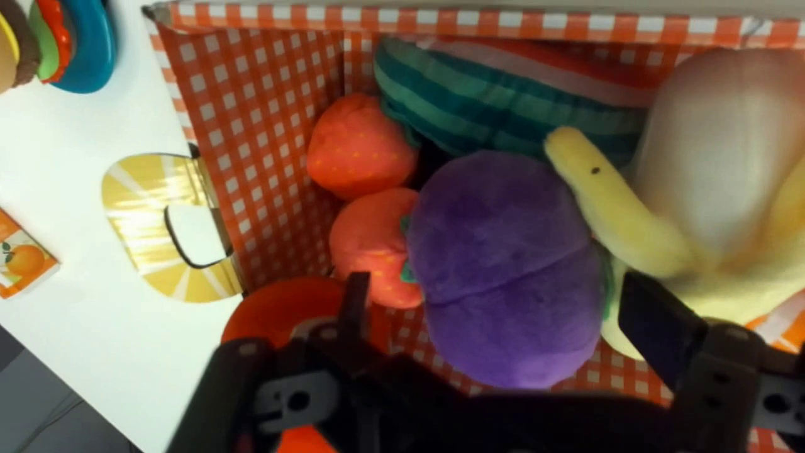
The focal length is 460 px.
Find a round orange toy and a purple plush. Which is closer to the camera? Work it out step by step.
Round orange toy: pixel (361, 158), depth ~ 20.4 cm
Purple plush: pixel (504, 258), depth ~ 14.6 cm
Compare the depths: 14.6 < 20.4
Answer: purple plush
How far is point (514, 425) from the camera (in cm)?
7.8
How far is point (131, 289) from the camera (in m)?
0.445
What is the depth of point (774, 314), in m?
0.174
